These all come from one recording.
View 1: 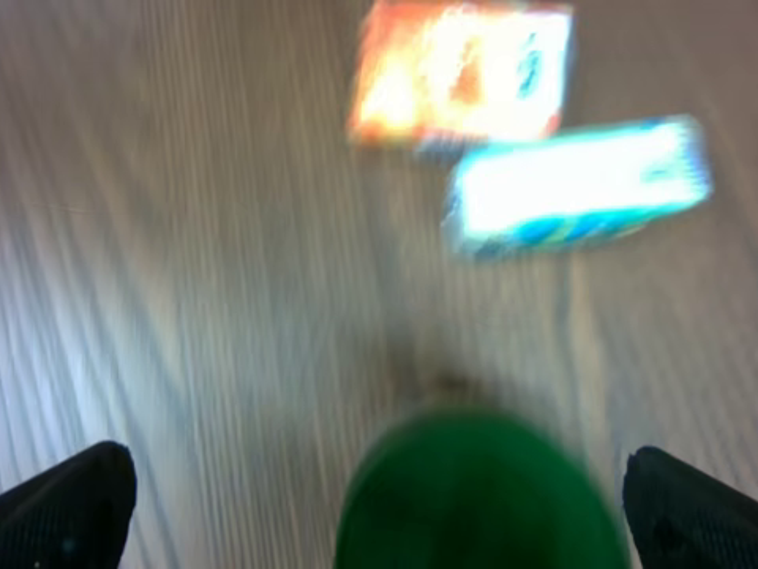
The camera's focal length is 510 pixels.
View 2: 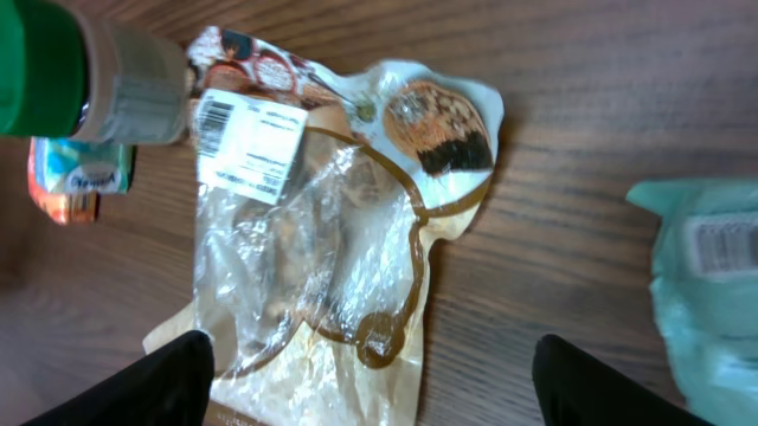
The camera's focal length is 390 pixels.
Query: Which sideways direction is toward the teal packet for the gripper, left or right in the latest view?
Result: Left
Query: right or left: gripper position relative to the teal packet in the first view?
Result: Left
